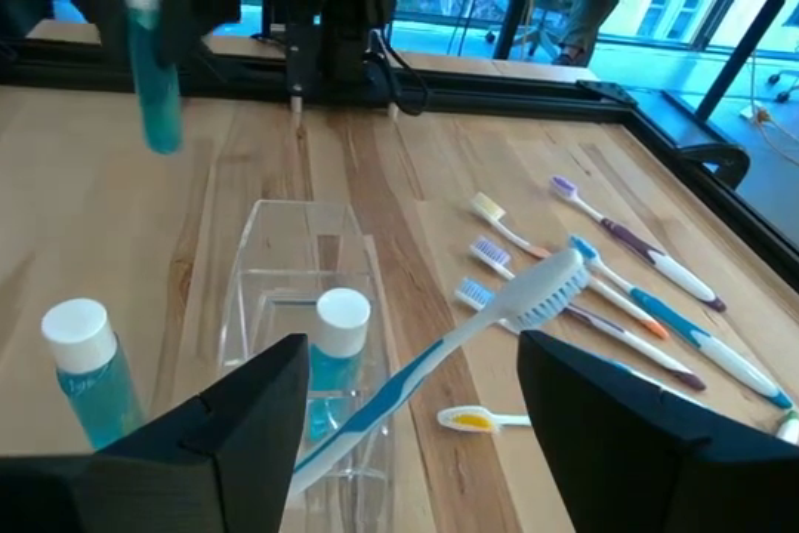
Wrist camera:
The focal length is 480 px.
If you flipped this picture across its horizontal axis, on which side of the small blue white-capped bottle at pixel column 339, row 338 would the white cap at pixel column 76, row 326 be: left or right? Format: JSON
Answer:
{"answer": "left"}
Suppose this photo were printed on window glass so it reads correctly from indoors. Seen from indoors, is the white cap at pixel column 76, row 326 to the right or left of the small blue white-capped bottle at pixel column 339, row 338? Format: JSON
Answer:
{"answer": "left"}
